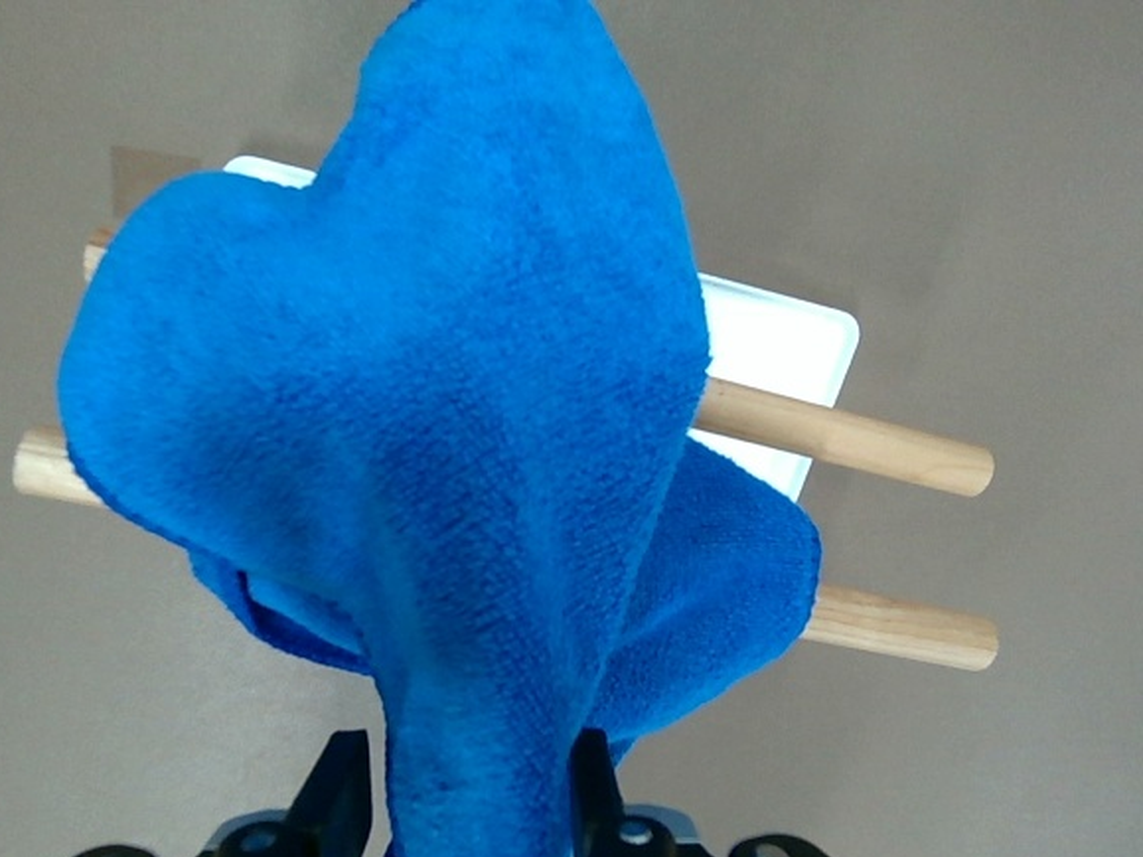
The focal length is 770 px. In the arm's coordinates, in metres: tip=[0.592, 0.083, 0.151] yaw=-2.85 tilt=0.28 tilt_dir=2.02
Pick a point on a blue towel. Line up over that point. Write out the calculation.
Blue towel: pixel (399, 386)
Spot straight below the gripper: (469, 771)
Error right in the image ≈ -0.007 m
Error up in the image ≈ 0.088 m
Image right, in the arm's axes = (cos(yaw), sin(yaw)) = (cos(-2.85), sin(-2.85)) = (-0.958, -0.287)
Image up, in the arm's axes = (-sin(yaw), cos(yaw)) = (0.287, -0.958)
Move = error right · image right + error up · image up = -0.007 · (-0.958, -0.287) + 0.088 · (0.287, -0.958) = (0.032, -0.082) m
Target = tip + move = (0.592, 0.083) + (0.032, -0.082) = (0.624, 0.001) m
Length of the move = √(0.032² + (-0.082)²) = 0.088 m
Lined up to begin with (within 0.02 m)? 0.088 ≥ 0.02, so no
